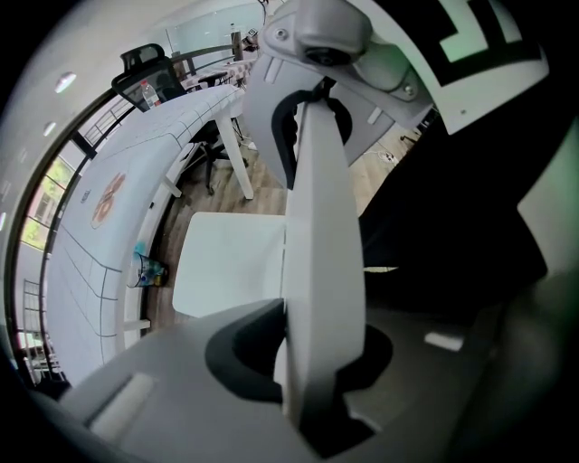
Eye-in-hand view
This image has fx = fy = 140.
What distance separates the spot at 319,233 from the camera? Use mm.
about 64 mm
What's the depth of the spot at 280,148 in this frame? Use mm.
about 96 mm
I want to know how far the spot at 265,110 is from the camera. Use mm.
about 70 mm
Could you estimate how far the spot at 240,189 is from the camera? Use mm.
about 1025 mm
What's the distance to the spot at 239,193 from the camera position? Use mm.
about 1009 mm
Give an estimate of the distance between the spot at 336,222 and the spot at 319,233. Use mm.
about 10 mm
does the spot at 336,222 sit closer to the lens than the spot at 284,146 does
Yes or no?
yes
